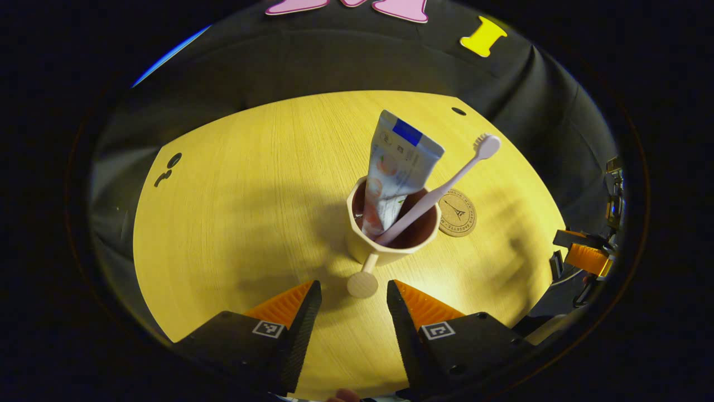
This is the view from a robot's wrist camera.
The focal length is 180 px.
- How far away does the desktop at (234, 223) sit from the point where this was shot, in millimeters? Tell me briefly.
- The desktop at (234, 223) has a depth from the camera of 220 mm.
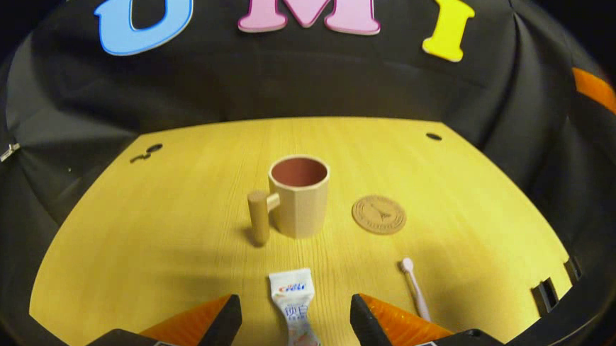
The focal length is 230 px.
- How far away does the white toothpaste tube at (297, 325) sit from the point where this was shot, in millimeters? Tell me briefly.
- The white toothpaste tube at (297, 325) has a depth from the camera of 190 mm.
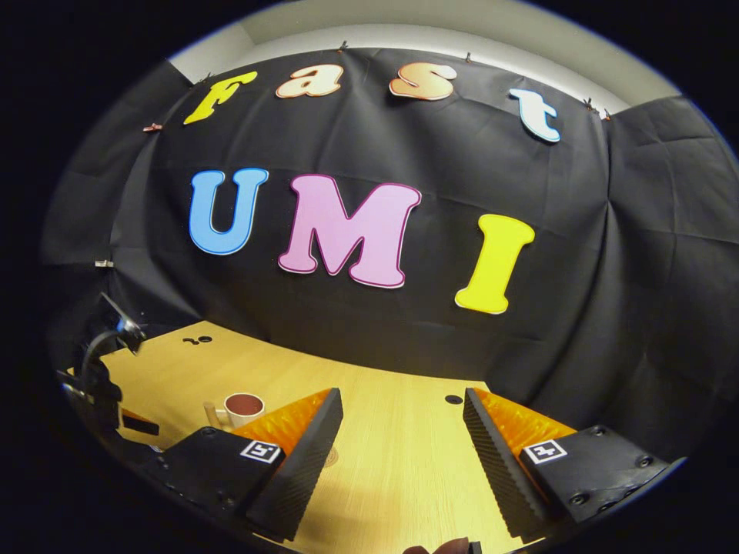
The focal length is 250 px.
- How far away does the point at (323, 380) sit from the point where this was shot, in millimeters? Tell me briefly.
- The point at (323, 380) has a depth from the camera of 639 mm.
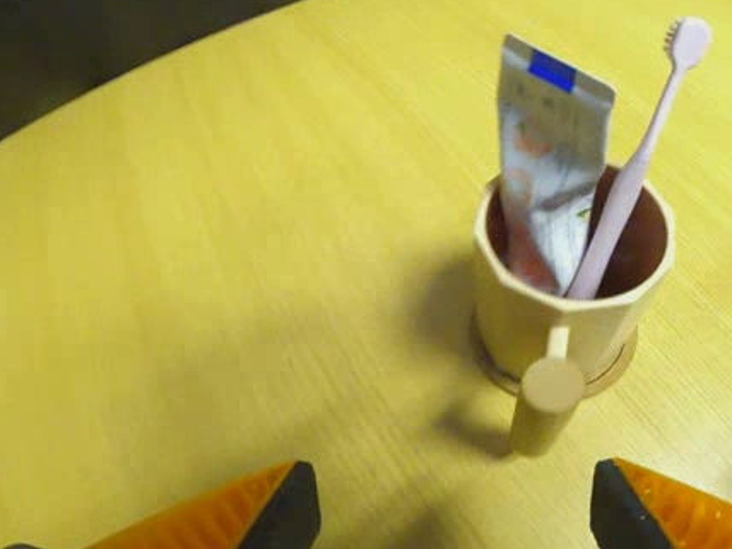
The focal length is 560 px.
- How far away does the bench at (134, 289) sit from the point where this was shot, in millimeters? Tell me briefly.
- The bench at (134, 289) has a depth from the camera of 344 mm.
